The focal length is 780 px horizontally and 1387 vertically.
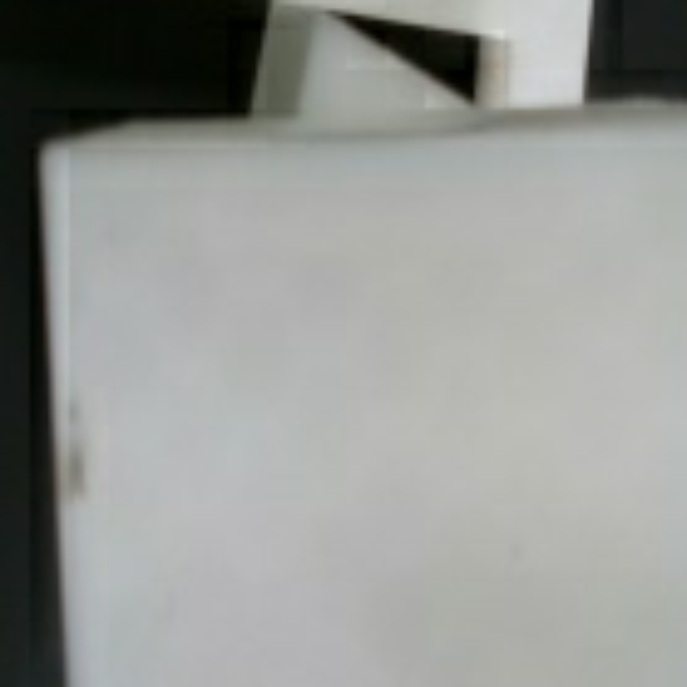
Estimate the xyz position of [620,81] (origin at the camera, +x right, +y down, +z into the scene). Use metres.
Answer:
(0.083, -0.044, 0.232)

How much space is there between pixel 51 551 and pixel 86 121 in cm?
7.4

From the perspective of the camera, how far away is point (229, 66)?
21.8cm

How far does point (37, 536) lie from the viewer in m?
0.23

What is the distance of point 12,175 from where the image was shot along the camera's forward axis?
0.22 metres

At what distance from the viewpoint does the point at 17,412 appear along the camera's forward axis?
22.7 centimetres

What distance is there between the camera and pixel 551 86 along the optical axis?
0.20 meters

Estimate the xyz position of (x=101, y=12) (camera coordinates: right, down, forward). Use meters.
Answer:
(-0.066, -0.050, 0.213)

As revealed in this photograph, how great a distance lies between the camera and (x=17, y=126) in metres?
0.21

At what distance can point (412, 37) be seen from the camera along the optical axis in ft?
0.72

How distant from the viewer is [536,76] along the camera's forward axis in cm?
20.3

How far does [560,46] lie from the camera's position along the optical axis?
0.20 m

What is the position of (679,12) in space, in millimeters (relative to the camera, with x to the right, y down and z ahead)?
(100, -55, 231)
